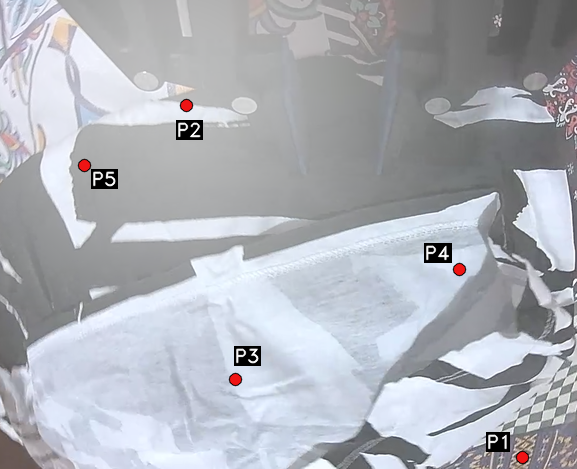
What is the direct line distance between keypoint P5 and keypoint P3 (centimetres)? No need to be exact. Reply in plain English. It comes to 11 cm.
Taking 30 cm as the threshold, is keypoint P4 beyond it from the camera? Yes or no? No.
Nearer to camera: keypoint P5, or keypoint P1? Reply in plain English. Going with keypoint P5.
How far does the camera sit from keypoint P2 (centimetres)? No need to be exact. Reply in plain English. 10 cm, roughly.
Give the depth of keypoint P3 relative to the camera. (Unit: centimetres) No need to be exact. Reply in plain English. The depth is 13 cm.
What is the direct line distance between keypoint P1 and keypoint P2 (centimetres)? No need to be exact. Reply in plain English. They're about 42 cm apart.
